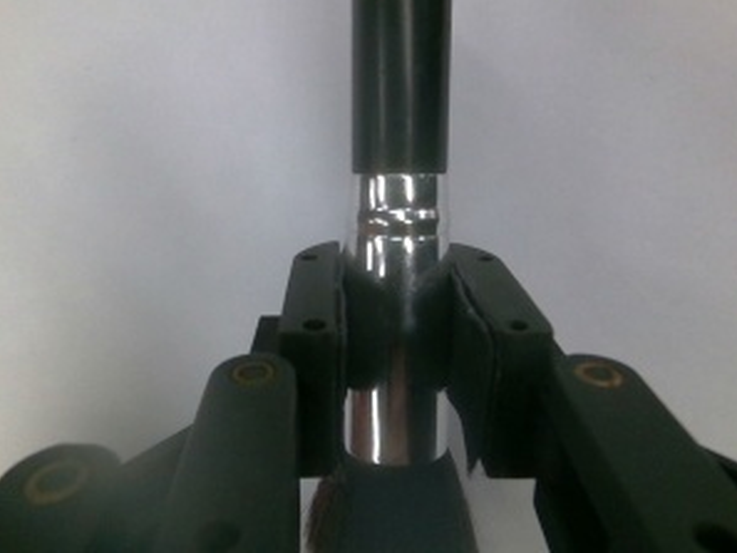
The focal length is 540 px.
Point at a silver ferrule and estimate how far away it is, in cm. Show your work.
Location: (398, 283)
Edges: (397, 174), (397, 464)
Apparent span = 464 - 174 = 290 px
Physical span ≈ 4.5 cm
Depth = focal length * physical span / apparent span = 540 * 4.5 / 290 = 8.4 cm
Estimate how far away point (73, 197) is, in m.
0.148
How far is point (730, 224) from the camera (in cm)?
13.5
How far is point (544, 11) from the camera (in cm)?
14.0
